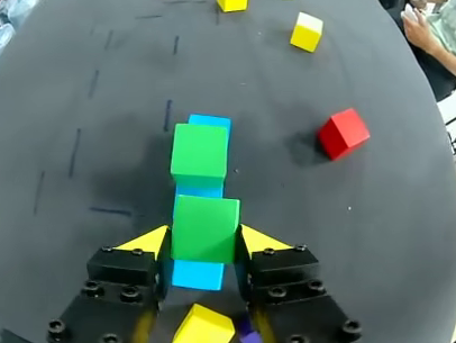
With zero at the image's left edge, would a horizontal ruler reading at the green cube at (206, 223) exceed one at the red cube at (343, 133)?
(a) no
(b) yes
a
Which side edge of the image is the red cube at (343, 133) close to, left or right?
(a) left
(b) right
b
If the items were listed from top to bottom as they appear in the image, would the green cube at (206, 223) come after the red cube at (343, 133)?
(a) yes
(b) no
a
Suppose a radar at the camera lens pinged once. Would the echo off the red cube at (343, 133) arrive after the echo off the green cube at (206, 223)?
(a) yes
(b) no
a
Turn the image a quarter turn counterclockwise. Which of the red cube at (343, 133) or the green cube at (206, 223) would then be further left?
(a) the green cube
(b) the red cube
b
